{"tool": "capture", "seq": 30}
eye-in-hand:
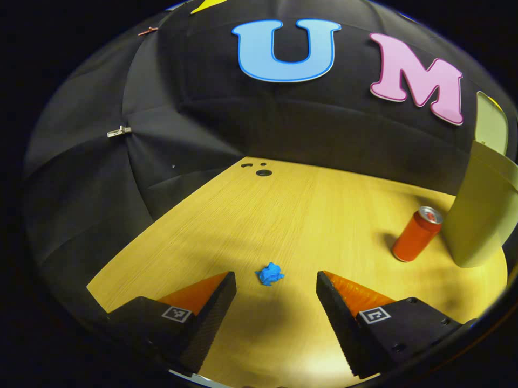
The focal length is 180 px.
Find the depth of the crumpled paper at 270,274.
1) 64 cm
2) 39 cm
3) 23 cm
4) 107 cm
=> 3) 23 cm
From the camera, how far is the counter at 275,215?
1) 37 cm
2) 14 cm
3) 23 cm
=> 1) 37 cm
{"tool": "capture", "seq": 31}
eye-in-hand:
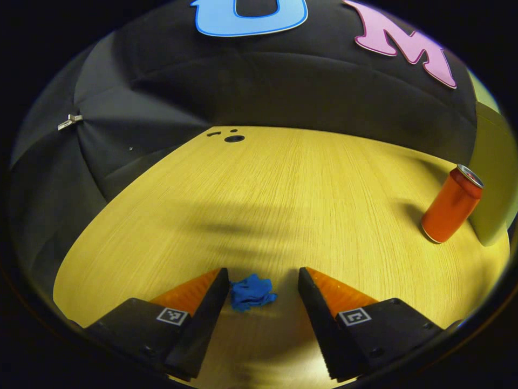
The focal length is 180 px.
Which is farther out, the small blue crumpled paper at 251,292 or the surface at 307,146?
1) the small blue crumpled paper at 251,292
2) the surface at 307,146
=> 2) the surface at 307,146
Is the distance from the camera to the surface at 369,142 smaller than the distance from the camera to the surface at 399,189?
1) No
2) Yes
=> 1) No
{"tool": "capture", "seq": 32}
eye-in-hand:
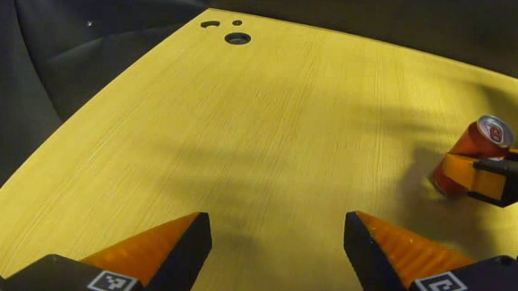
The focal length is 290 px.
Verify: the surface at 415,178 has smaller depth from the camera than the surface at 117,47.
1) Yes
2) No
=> 1) Yes
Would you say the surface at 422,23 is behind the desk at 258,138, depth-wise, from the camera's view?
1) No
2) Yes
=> 2) Yes
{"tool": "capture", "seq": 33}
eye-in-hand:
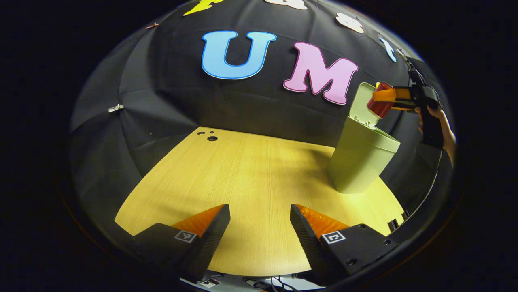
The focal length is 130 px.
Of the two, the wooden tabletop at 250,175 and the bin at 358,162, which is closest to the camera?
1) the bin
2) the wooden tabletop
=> 1) the bin
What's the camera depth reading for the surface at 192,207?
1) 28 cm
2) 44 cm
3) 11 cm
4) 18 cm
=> 1) 28 cm
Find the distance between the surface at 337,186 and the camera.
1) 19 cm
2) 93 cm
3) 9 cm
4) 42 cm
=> 4) 42 cm
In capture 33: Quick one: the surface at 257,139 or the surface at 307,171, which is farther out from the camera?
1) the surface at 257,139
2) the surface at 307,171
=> 1) the surface at 257,139
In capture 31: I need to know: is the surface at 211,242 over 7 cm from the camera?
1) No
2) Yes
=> 2) Yes
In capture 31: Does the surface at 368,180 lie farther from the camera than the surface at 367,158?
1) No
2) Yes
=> 1) No
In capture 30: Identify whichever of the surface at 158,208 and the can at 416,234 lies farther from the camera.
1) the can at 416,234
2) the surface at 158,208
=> 2) the surface at 158,208
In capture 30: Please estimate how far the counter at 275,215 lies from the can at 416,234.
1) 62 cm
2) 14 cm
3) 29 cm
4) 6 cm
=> 3) 29 cm
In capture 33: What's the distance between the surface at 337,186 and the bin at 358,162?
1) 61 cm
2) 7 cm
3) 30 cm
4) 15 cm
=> 4) 15 cm
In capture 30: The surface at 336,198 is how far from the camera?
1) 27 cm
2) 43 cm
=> 2) 43 cm
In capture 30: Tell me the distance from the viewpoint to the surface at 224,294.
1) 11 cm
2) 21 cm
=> 1) 11 cm
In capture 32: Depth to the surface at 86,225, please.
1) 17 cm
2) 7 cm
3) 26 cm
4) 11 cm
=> 3) 26 cm
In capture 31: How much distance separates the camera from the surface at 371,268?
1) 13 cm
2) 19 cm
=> 1) 13 cm
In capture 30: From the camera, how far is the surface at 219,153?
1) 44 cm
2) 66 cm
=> 2) 66 cm
